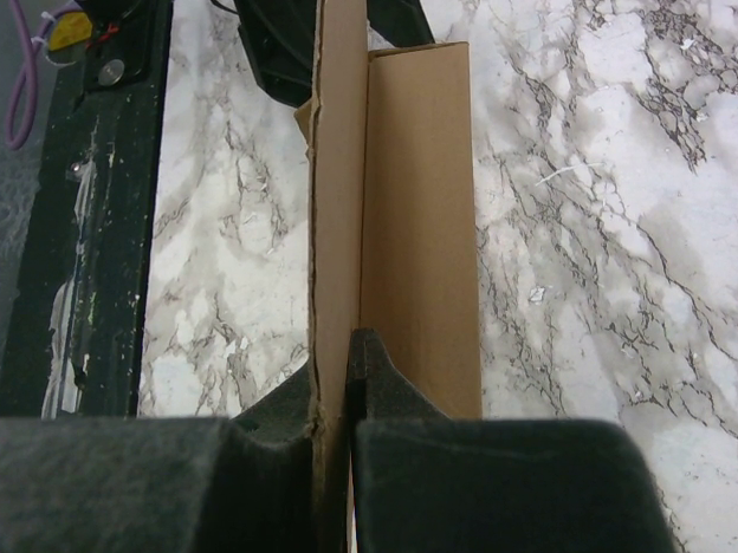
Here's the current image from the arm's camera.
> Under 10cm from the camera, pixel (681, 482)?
No
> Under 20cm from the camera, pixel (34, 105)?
No
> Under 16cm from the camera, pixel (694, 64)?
No
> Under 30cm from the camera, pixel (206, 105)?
No
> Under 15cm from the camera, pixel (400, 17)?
No
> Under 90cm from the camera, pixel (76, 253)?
Yes
